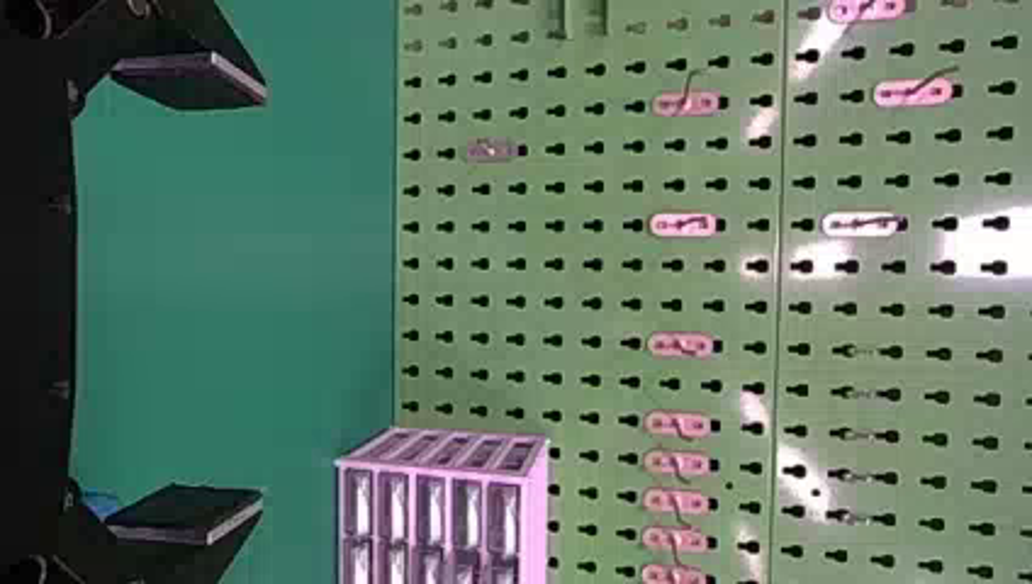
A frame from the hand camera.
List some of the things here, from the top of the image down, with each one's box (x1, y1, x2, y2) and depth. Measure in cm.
1. green pegboard holder: [397, 0, 1032, 584]; 64.6 cm
2. pink pegboard hook: [874, 71, 954, 109]; 59.3 cm
3. pink pegboard hook: [652, 92, 720, 117]; 65.5 cm
4. pink pegboard hook: [467, 139, 521, 163]; 70.5 cm
5. pink pegboard hook: [823, 212, 908, 238]; 61.7 cm
6. pink pegboard hook: [650, 214, 718, 238]; 65.6 cm
7. pink pegboard hook: [647, 333, 716, 358]; 66.7 cm
8. pink pegboard hook: [645, 411, 713, 438]; 66.1 cm
9. pink drawer cabinet: [336, 428, 550, 584]; 57.4 cm
10. pink pegboard hook: [645, 450, 711, 477]; 66.9 cm
11. pink pegboard hook: [643, 487, 711, 516]; 67.1 cm
12. pink pegboard hook: [643, 526, 708, 552]; 67.4 cm

